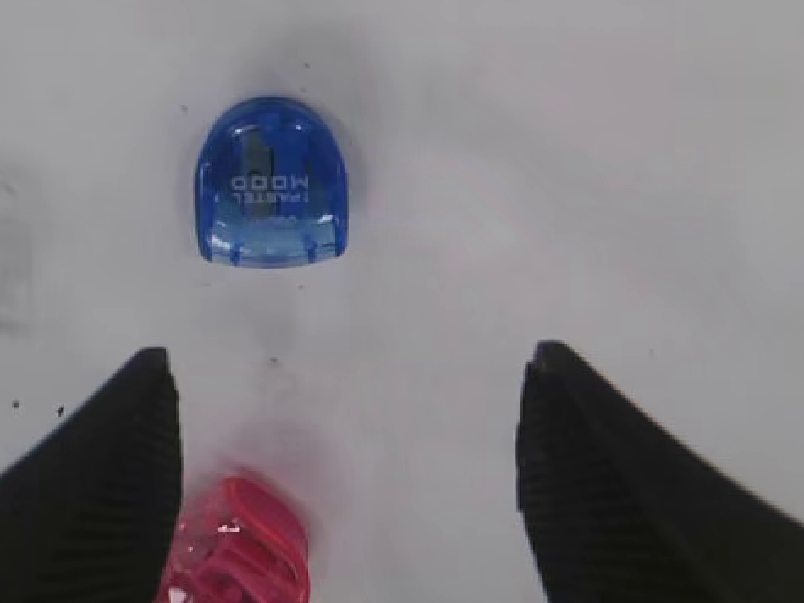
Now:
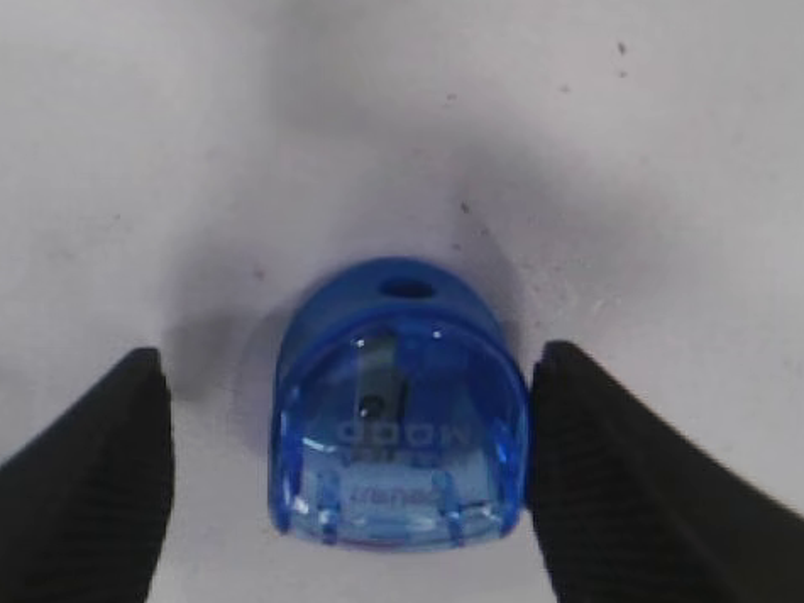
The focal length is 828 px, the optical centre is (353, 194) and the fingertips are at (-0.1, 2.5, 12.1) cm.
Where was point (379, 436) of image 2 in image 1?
[256, 184]
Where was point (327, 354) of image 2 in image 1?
[223, 139]
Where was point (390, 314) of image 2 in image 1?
[257, 111]
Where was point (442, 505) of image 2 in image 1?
[302, 240]
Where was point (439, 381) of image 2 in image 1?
[291, 150]
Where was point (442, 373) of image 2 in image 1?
[292, 144]
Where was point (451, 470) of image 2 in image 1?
[303, 211]
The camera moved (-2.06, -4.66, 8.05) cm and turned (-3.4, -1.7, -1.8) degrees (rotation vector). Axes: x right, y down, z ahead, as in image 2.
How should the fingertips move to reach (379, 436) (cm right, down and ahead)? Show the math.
Same point in image 1: (256, 184)
Lens distortion: small
With the camera's turn undone = (256, 184) rotated by (3.4, 1.7, 1.8) degrees = (282, 132)
Shift in y = 132 - 436 = -304 px
Pixels from centre = 132 - 194 = -62 px
Depth = (focal length * move down - pixels from centre * move ahead) / shift = (828 * (-4.66) - (-62) * 8.05) / (-304) = (-3858.48 - (-499.1)) / (-304) = -3359.38 / (-304) = 11.1 cm
Right of the camera = (x - centre x) * depth / focal length = (379 - 353) * 11.1 / 828 = 0.3 cm
Down from the camera = (y - centre y) * depth / focal length = (436 - 194) * 11.1 / 828 = 3.2 cm
Offset = (right, down, depth) - fingertips = (0.3, 3.2, 11.1) - (-0.1, 2.5, 12.1) = (0.4, 0.7, -1.0) cm
Between the fingers? yes
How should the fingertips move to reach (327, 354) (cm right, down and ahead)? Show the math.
Same point in image 1: (223, 139)
Lens distortion: small
With the camera's turn undone = (223, 139) rotated by (3.4, 1.7, 1.8) degrees = (250, 86)
Shift in y = 86 - 354 = -268 px
Pixels from centre = 86 - 194 = -108 px
Depth = (focal length * move down - pixels from centre * move ahead) / shift = (828 * (-4.66) - (-108) * 8.05) / (-268) = (-3858.48 - (-869.4)) / (-268) = -2989.08 / (-268) = 11.2 cm
Right of the camera = (x - centre x) * depth / focal length = (327 - 353) * 11.2 / 828 = -0.4 cm
Down from the camera = (y - centre y) * depth / focal length = (354 - 194) * 11.2 / 828 = 2.2 cm
Offset = (right, down, depth) - fingertips = (-0.4, 2.2, 11.2) - (-0.1, 2.5, 12.1) = (-0.3, -0.3, -0.9) cm
Between the fingers? yes
